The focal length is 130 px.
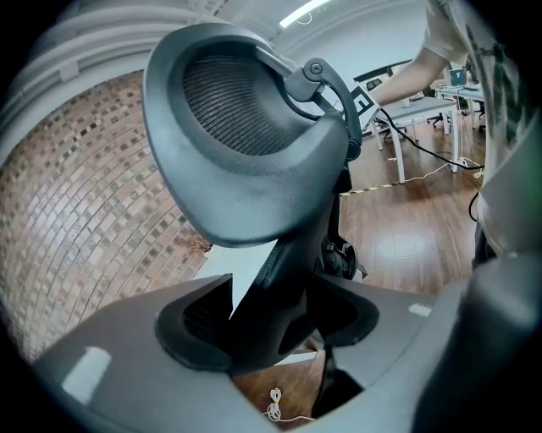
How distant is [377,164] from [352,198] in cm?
78.3

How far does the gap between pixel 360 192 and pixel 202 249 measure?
5.808 feet

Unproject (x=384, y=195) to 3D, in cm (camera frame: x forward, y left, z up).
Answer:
(112.9, -125.2, 20.4)

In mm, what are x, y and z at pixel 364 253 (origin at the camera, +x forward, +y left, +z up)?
(925, -795, -336)

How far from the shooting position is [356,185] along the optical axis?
1536 mm

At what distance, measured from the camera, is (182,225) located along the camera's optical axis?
2.319 ft

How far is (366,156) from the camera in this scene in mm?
1798

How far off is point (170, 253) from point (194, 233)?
191 millimetres

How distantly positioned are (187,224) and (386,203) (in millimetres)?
1775

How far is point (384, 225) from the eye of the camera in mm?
952

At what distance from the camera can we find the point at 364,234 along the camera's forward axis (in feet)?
3.394

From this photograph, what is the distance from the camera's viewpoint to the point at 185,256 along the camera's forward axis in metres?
0.683

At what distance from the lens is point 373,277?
2.458 ft

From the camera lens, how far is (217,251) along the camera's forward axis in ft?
2.383

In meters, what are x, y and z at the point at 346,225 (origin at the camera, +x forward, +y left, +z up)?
(1.242, -0.802, -0.120)

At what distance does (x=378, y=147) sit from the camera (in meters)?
1.723
